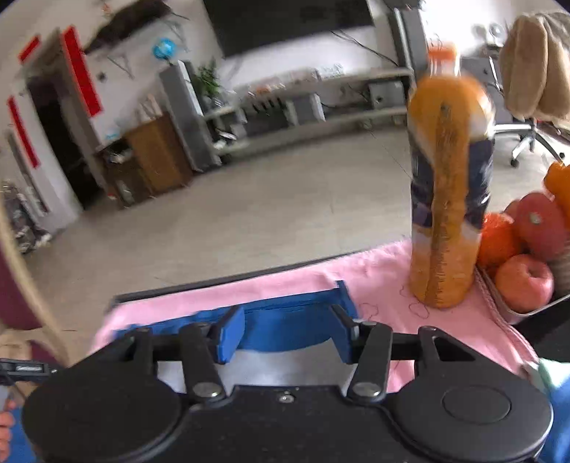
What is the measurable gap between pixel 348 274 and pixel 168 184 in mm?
2030

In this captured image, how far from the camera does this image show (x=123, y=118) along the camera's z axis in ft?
6.662

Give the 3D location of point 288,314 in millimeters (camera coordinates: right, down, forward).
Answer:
(5, 108, 343)

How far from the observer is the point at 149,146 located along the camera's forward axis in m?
1.868

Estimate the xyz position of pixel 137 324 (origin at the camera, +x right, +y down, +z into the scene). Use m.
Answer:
(-0.257, 0.157, 0.404)

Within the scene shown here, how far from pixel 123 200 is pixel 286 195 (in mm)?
1640

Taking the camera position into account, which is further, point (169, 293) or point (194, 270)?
point (194, 270)

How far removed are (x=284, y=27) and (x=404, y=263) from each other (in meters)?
2.005

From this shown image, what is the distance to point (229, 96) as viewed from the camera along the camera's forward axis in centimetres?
193.0

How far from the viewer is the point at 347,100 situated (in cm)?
194.3

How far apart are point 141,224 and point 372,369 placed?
203.1 centimetres

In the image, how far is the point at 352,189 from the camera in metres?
1.329

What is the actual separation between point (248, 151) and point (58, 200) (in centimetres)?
259.5

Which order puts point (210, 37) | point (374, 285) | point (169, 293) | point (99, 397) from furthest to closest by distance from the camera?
point (210, 37), point (169, 293), point (374, 285), point (99, 397)

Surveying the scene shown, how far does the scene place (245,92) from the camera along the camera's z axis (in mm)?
1901

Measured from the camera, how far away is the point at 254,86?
6.161 feet

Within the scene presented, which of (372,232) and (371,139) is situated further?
(371,139)

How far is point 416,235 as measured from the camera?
0.268 metres

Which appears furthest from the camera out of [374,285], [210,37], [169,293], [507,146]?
[210,37]

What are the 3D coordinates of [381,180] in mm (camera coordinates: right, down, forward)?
(496, -268, 1332)

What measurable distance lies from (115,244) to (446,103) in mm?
2047

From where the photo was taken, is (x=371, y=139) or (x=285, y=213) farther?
(x=371, y=139)

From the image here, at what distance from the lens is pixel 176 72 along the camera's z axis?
5.499 ft
